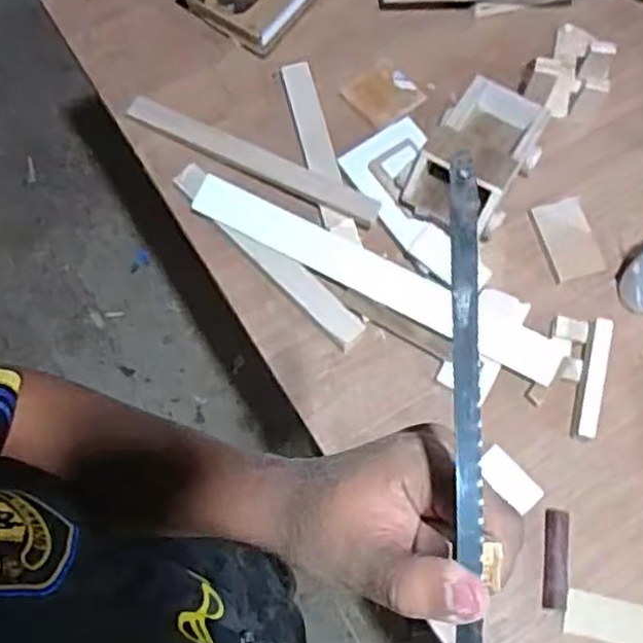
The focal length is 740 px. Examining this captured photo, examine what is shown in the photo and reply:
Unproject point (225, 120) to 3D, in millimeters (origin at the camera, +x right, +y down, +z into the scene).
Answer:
(-112, -228, 892)

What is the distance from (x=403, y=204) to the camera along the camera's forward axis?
0.82 m

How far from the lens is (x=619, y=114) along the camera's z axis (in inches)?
36.03

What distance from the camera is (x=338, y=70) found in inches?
36.00

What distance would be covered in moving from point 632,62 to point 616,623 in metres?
0.64

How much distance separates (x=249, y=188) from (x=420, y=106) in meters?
0.22

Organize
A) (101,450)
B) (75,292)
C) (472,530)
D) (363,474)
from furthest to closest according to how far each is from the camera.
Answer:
(75,292), (101,450), (363,474), (472,530)

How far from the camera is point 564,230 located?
0.86 meters

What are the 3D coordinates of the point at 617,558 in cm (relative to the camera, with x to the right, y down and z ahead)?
(29.7, 23.8, 72.9)

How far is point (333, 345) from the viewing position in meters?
0.80

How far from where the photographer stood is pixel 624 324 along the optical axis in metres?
0.81

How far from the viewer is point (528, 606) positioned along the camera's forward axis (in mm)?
707

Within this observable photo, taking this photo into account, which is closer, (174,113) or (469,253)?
(469,253)

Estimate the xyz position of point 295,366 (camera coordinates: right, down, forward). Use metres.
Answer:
(-0.028, 0.051, 0.797)

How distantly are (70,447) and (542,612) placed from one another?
20.85 inches

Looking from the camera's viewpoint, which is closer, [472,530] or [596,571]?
[472,530]

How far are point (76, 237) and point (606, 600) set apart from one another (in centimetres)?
127.3

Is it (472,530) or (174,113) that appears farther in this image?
(174,113)

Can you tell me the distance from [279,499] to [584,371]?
54.2cm

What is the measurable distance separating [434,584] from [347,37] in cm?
80.4

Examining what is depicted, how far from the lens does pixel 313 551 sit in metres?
0.29

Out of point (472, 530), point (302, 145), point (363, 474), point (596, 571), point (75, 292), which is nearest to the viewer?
point (472, 530)

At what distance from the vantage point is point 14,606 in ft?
0.78
